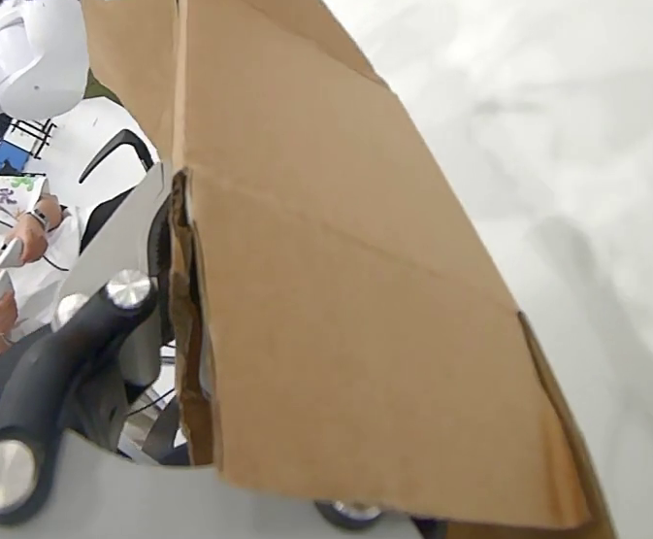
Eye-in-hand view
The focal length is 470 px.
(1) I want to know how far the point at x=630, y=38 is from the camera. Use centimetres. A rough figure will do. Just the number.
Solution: 26
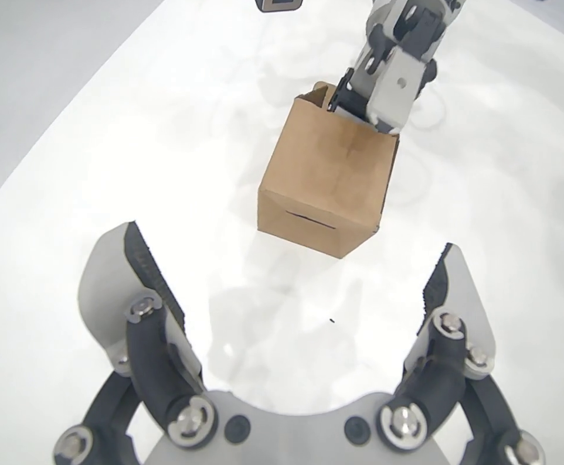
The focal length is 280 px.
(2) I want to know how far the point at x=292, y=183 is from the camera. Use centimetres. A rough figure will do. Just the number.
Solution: 18
